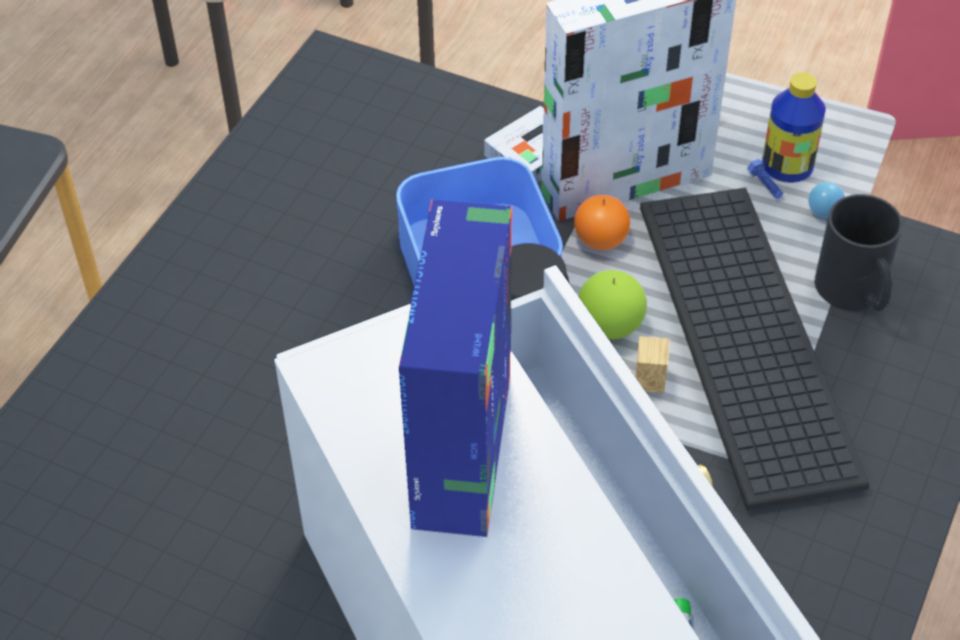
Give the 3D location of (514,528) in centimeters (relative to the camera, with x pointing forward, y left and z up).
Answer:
(131.8, -2.8, -16.9)

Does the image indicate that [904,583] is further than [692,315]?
No

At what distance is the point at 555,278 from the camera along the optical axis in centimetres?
150.1

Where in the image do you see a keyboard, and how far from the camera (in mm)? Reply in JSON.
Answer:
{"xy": [751, 351], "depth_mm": 1775}

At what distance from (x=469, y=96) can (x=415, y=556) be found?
90.1cm

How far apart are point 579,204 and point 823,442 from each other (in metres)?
0.419

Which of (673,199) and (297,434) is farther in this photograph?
(673,199)

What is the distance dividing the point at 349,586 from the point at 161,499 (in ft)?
0.925

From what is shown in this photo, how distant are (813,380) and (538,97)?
1.499 m

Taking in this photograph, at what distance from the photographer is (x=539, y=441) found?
1.373 metres

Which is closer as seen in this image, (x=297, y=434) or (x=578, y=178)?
(x=297, y=434)

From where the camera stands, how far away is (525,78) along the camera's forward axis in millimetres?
3178

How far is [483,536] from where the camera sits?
131.2 centimetres

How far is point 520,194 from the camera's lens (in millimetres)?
1916

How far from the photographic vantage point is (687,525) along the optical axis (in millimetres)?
1380

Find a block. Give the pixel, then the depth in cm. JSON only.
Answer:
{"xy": [652, 363], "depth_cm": 172.4}

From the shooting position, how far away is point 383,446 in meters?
1.371

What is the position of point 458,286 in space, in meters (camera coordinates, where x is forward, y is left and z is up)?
(1.201, 0.016, 0.025)

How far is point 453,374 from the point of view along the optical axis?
115.3cm
